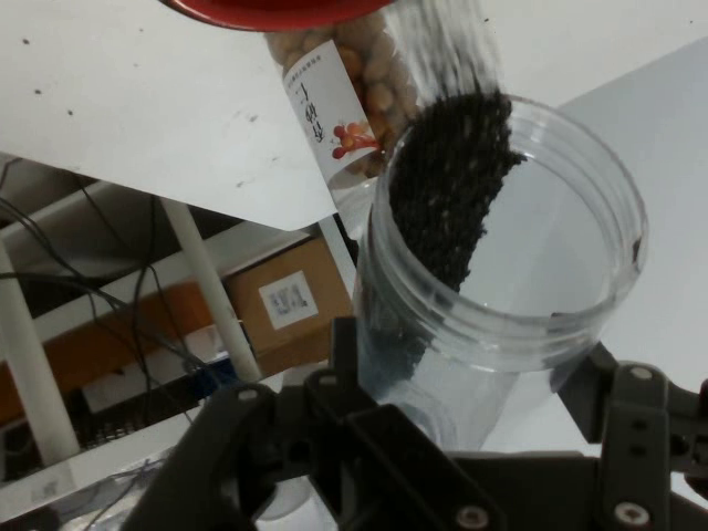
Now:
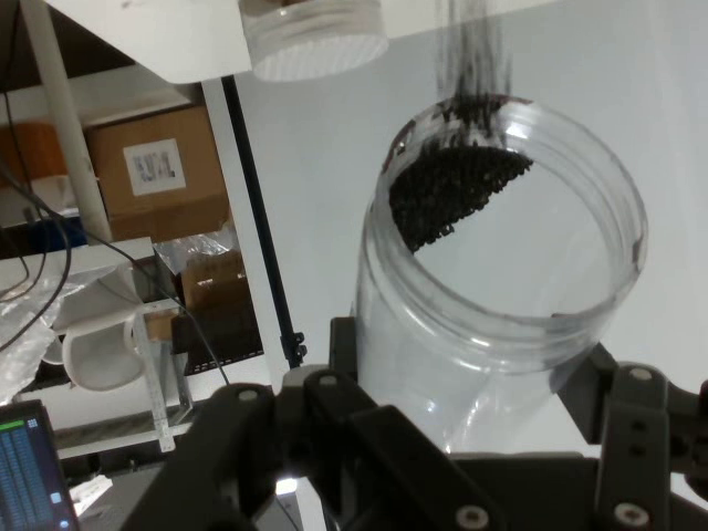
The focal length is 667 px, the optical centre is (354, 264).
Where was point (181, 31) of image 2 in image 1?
[286, 190]
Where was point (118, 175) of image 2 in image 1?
[258, 314]
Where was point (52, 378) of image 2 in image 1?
hidden
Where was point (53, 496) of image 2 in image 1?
out of view
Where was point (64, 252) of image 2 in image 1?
hidden
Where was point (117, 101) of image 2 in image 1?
[246, 249]
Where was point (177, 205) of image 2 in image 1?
[313, 331]
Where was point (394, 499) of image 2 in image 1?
on the gripper
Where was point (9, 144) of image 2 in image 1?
[162, 307]
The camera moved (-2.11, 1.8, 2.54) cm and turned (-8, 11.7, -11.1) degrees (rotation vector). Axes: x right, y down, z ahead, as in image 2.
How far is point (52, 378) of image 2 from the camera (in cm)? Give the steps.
Same point in image 1: hidden, so can't triangulate
Estimated depth ≈ 341.0 cm
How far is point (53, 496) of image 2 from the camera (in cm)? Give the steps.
Same point in image 1: out of view, so can't triangulate
Estimated depth ≈ 97.6 cm
